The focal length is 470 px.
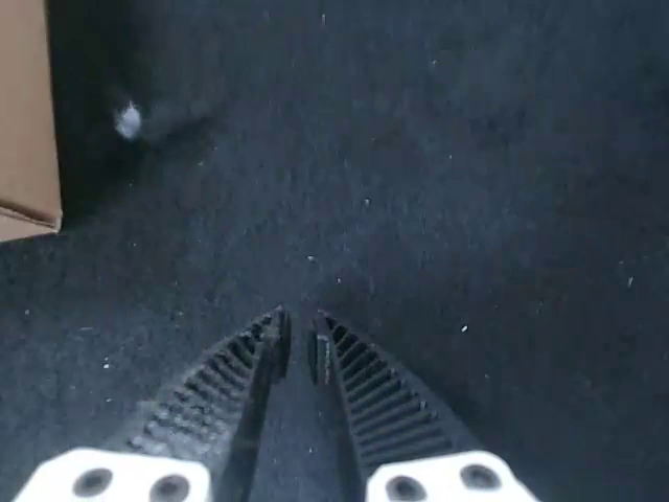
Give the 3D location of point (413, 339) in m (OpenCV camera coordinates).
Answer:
(0.028, 0.030, 0.155)

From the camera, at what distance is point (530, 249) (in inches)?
6.11

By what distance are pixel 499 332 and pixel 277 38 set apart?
0.417 ft

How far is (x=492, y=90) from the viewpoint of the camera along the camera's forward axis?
16.2 cm

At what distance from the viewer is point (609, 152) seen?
15.6 centimetres

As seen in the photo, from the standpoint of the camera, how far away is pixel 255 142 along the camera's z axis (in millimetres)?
167

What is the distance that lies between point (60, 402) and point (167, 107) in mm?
106

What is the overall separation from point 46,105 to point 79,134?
15mm

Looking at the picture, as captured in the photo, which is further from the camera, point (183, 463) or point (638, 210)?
point (638, 210)

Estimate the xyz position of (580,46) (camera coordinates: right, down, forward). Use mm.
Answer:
(85, -67, 161)

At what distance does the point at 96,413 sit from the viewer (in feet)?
0.490

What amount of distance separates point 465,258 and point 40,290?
0.147m

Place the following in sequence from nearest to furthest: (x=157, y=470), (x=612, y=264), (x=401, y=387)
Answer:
(x=157, y=470) < (x=401, y=387) < (x=612, y=264)

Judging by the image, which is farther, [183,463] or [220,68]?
[220,68]

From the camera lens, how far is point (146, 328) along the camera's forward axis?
0.153 metres

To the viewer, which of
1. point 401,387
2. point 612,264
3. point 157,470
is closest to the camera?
point 157,470

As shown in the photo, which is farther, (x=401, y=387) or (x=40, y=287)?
(x=40, y=287)

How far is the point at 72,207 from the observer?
17.0 centimetres

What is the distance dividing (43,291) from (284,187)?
3.61 inches

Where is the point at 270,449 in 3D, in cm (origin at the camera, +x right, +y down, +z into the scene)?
(-1.9, 6.5, 15.3)

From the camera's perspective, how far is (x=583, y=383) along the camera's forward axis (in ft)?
0.487

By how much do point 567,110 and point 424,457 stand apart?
0.419 feet

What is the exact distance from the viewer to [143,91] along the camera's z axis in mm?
173
